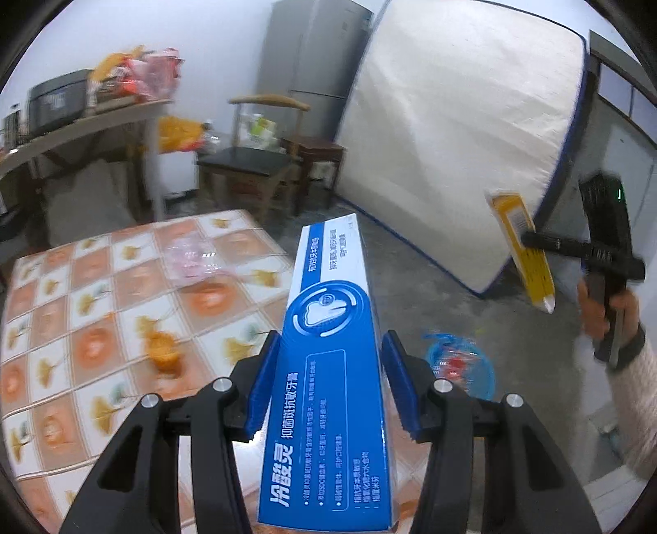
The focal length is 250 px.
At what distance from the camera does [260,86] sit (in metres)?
1.538

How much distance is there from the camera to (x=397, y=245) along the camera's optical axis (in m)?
1.486

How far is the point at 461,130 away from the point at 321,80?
1020 mm

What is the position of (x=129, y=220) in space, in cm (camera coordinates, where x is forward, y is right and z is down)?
(105.6, -111.3, -31.0)

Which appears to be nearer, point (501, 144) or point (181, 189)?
point (501, 144)

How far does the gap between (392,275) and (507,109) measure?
3.626 ft

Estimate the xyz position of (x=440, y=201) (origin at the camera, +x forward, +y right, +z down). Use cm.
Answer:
(127.3, 62.6, -41.5)

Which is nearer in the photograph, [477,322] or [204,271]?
[204,271]

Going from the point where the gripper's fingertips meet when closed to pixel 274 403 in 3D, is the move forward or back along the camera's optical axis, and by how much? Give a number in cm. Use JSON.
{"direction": "back", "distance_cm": 4.4}

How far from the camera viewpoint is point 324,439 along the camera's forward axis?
68 millimetres

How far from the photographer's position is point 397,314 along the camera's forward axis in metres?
1.038

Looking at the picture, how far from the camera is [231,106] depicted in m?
1.596

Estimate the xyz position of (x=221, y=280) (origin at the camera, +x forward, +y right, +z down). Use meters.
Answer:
(0.355, -0.161, 0.007)

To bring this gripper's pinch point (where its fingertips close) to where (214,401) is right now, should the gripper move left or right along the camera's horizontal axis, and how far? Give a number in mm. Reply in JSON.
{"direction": "left", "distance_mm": 36}

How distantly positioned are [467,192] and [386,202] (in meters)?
0.538

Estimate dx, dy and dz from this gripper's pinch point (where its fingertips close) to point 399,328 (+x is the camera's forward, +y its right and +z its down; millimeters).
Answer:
(843, 286, 178)

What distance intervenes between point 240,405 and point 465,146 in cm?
144.5

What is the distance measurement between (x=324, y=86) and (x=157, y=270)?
1.746m

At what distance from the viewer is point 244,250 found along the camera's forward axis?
16.49 inches

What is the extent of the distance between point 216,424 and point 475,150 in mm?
1442

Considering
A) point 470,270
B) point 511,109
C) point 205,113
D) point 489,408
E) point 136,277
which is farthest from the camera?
point 205,113

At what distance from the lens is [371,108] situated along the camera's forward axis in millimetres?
1380

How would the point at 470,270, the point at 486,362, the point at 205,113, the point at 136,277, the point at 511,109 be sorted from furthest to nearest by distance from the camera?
the point at 205,113
the point at 470,270
the point at 511,109
the point at 486,362
the point at 136,277

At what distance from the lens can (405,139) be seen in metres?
1.297

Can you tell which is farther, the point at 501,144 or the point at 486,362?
the point at 501,144

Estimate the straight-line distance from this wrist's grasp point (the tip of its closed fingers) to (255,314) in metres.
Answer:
0.216

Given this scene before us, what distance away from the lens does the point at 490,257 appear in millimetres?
1156
